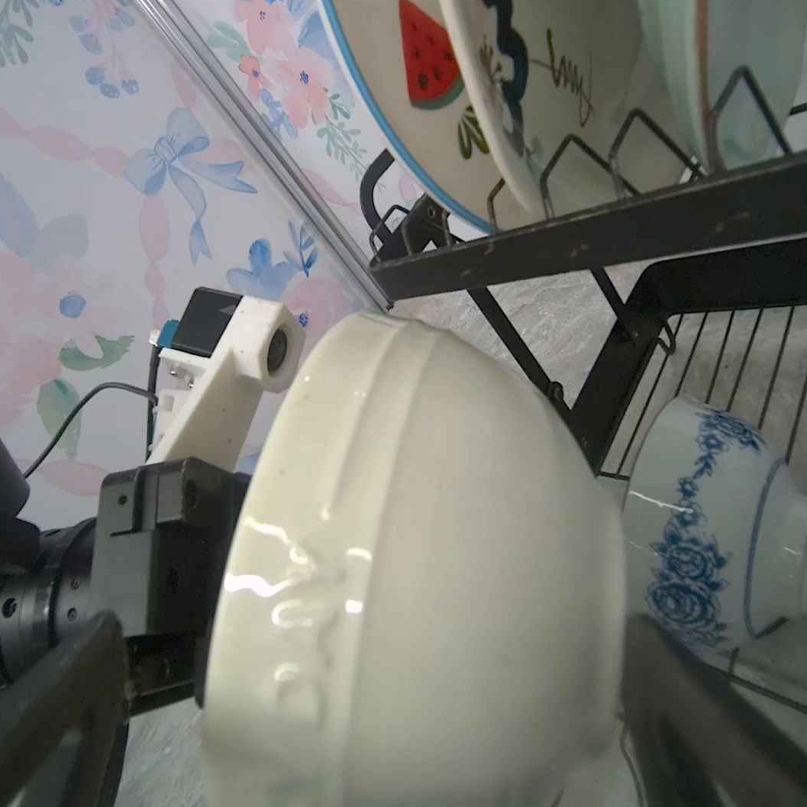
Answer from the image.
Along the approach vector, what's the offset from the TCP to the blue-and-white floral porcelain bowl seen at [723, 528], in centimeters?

9.0

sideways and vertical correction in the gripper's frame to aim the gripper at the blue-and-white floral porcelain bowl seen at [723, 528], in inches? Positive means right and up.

[+5.7, -2.6]

